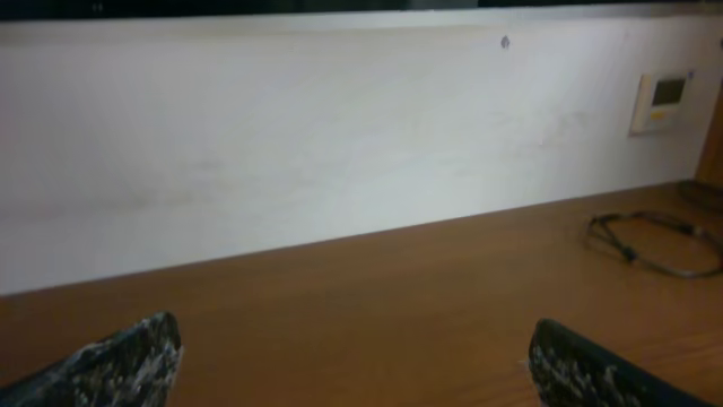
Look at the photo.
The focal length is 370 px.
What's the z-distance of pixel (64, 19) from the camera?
509 mm
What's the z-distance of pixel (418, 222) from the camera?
735 mm
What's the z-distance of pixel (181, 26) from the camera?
513 mm
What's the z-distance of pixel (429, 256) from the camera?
622 mm
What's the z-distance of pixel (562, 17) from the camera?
663 mm
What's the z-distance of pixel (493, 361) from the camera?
408 mm
